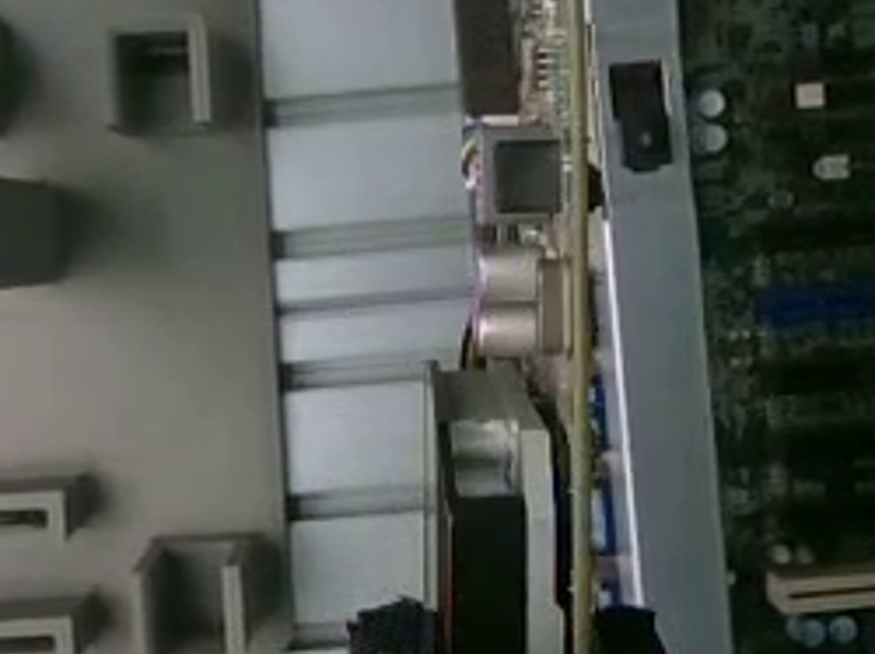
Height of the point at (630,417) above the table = 7 inches.
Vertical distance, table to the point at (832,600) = 1 inch.
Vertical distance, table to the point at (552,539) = 11 inches.
